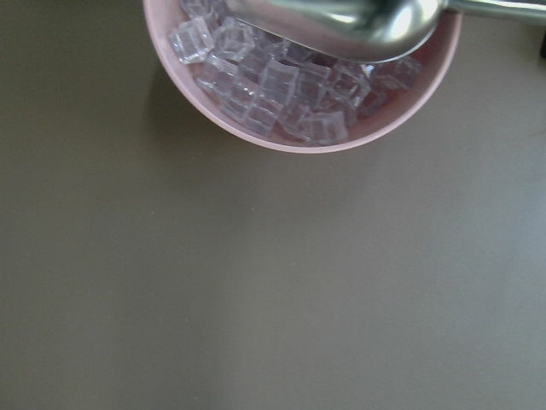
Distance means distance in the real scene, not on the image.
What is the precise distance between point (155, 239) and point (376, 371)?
22.5 centimetres

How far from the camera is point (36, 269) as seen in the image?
0.34 metres

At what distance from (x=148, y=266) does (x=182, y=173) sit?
0.09 m

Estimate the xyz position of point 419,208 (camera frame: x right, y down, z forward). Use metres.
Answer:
(0.130, 0.005, 0.352)

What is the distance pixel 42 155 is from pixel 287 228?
0.22 metres

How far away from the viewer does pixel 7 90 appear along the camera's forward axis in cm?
33.7

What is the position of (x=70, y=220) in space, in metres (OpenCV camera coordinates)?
(-0.175, 0.015, 0.338)

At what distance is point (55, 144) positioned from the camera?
339 mm

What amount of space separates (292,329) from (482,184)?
0.702ft

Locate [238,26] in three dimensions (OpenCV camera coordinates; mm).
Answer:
(-27, -133, 296)

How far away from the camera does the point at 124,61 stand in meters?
0.34

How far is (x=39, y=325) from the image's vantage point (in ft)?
1.10

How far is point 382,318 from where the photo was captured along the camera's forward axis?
0.35 metres

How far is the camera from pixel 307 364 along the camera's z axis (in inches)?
13.57

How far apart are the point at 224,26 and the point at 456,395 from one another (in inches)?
14.48

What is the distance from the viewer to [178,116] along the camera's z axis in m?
0.34

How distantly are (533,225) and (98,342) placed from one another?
39.9 centimetres

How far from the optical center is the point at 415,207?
35.2cm
